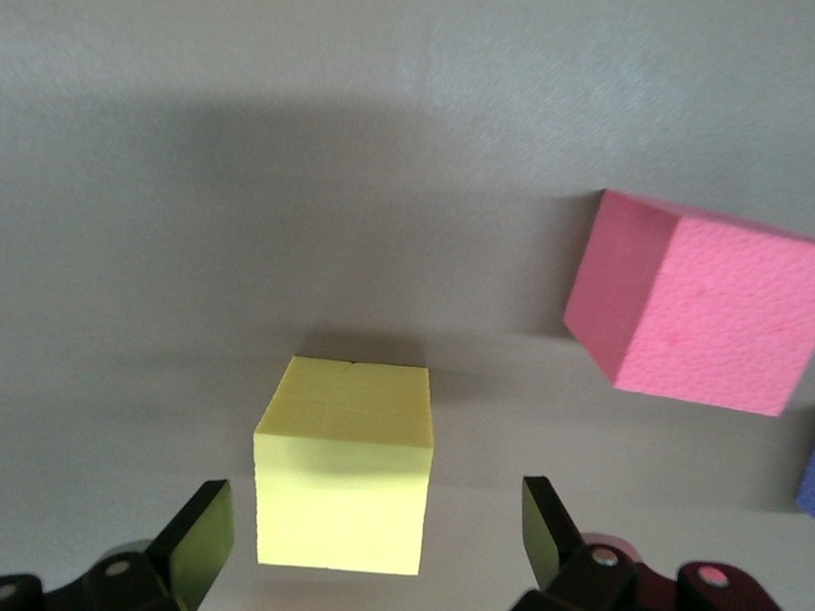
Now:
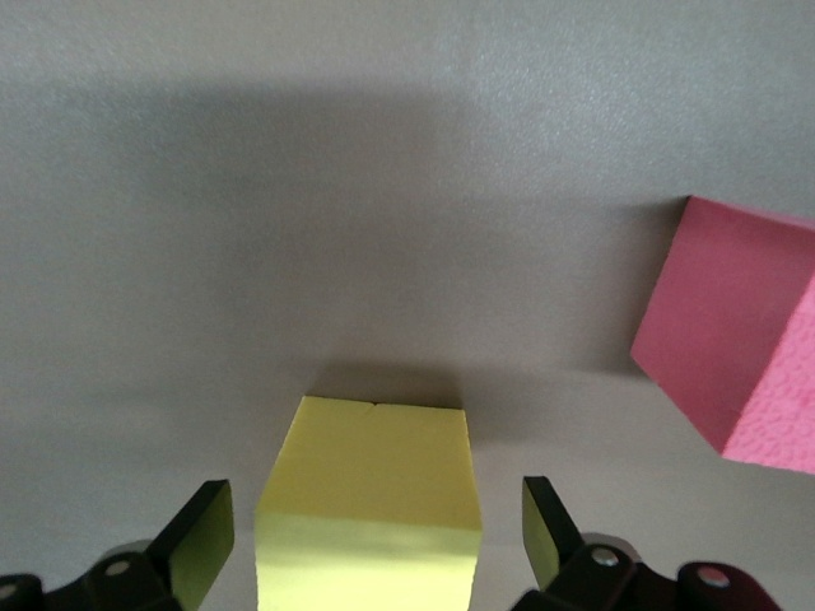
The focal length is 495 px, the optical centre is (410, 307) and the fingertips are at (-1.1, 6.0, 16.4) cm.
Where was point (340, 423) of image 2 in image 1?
[323, 375]
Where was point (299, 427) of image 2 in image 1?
[290, 378]
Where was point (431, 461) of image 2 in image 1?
[397, 403]
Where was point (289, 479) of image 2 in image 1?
[281, 413]
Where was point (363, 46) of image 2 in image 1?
[340, 69]
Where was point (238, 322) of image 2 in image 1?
[239, 294]
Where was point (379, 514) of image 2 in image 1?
[354, 437]
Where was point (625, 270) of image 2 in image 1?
[556, 250]
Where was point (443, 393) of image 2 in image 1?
[409, 354]
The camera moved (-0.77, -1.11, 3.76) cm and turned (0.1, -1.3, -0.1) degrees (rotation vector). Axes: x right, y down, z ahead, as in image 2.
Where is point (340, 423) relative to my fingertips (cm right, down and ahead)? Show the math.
Same point in image 1: (323, 375)
Lens distortion: small
With the camera's turn undone = (323, 375) rotated by (-0.1, 1.3, 0.1) degrees = (334, 375)
Disparity in y = 375 - 423 = -48 px
Pixels from centre = 375 - 307 = 68 px
Depth = (focal length · move down - pixels from centre · move ahead) / disparity = (495 · (-1.11) - 68 · 3.76) / (-48) = (-549.45 - 255.68) / (-48) = -805.13 / (-48) = 16.8 cm
Right of the camera = (x - centre x) · depth / focal length = (340 - 410) · 16.8 / 495 = -2.4 cm
Down from the camera = (y - centre y) · depth / focal length = (423 - 307) · 16.8 / 495 = 3.9 cm
From the fingertips = (right, down, depth) - fingertips = (-2.4, 3.9, 16.8) - (-1.1, 6.0, 16.4) = (-1.3, -2.1, 0.4) cm
Would the fingertips close on that exact spot? no
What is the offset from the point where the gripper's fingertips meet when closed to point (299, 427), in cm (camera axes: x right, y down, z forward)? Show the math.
Same point in image 1: (290, 378)
Lens distortion: small
With the camera's turn undone = (290, 378) rotated by (-0.1, 1.3, 0.1) degrees = (302, 378)
Disparity in y = 378 - 427 = -49 px
Pixels from centre = 378 - 307 = 71 px
Depth = (focal length · move down - pixels from centre · move ahead) / disparity = (495 · (-1.11) - 71 · 3.76) / (-49) = (-549.45 - 266.96) / (-49) = -816.41 / (-49) = 16.7 cm
Right of the camera = (x - centre x) · depth / focal length = (299 - 410) · 16.7 / 495 = -3.7 cm
Down from the camera = (y - centre y) · depth / focal length = (427 - 307) · 16.7 / 495 = 4.0 cm
From the fingertips = (right, down, depth) - fingertips = (-3.7, 4.0, 16.7) - (-1.1, 6.0, 16.4) = (-2.6, -2.0, 0.3) cm
Would the fingertips close on that exact spot? no
